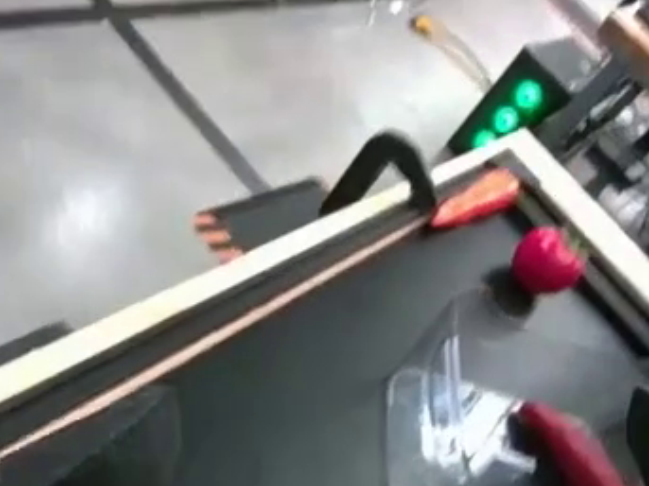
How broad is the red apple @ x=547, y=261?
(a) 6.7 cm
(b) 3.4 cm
(a)
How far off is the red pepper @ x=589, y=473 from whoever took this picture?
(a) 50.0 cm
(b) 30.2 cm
(a)
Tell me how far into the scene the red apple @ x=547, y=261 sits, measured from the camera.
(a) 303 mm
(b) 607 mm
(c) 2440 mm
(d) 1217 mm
(b)
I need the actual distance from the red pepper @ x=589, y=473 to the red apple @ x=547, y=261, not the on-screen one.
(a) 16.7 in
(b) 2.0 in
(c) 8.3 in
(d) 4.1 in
(c)
